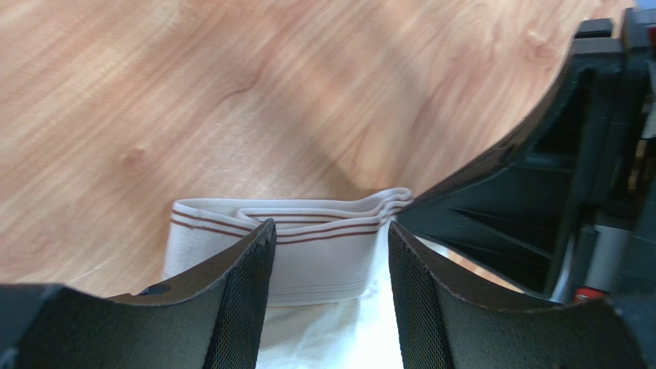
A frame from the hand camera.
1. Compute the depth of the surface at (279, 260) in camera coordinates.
Around 0.165 m.
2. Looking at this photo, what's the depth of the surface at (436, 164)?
Around 0.215 m.
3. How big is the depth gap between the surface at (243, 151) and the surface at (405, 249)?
Around 0.044 m.
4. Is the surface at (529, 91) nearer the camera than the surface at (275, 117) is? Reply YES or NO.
NO.
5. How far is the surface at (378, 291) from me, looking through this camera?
Around 0.196 m.
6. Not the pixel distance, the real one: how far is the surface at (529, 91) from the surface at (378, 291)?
Around 0.195 m.
